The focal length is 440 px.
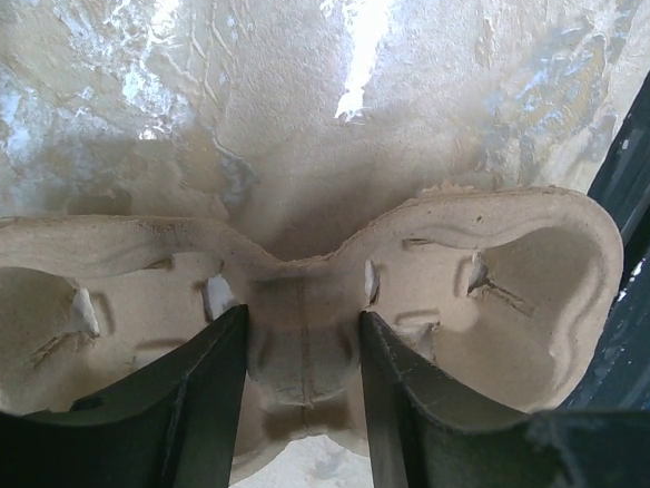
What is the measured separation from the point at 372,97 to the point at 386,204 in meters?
0.040

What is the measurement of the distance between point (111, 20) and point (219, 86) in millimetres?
34

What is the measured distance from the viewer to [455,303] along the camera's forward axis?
17.6 cm

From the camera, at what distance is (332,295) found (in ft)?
0.431

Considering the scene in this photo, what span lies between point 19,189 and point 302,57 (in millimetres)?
101

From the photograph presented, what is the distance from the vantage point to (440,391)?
7.9 cm

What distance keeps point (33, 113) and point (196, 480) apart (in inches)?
4.64

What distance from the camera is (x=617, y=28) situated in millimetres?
149

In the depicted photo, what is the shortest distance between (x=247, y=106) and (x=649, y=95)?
15.1cm

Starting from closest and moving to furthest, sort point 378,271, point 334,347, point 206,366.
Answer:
1. point 206,366
2. point 334,347
3. point 378,271

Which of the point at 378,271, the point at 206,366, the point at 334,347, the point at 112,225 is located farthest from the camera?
the point at 378,271

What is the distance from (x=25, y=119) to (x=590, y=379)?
27.3cm

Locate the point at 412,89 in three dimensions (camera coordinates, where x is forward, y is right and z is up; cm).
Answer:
(14.7, 3.0, 5.2)

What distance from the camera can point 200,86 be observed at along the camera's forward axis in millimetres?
135

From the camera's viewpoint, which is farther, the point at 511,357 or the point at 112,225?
the point at 511,357

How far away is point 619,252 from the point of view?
0.437ft

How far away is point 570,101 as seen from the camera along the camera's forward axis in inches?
6.21

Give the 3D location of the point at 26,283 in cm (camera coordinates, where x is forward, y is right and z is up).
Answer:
(13.7, -9.5, -1.3)

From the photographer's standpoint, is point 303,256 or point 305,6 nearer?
point 305,6

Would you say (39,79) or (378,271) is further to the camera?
(378,271)

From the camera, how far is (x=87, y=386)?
0.157 meters

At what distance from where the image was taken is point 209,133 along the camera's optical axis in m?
0.142

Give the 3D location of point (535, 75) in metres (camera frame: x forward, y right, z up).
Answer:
(0.151, 0.074, 0.059)
